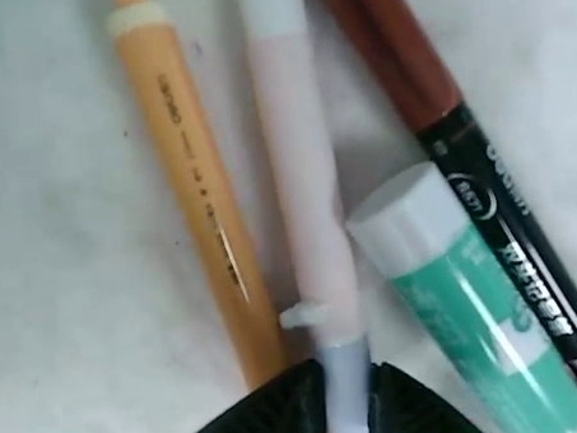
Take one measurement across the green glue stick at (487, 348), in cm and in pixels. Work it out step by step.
Actual size ≈ 2.1 cm
Endpoints: (456, 369), (534, 317)
Size in the image = √((534 − 456)² + (369 − 317)²) = 94 px
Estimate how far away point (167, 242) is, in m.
0.131
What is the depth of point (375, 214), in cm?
11.6
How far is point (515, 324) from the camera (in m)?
0.125
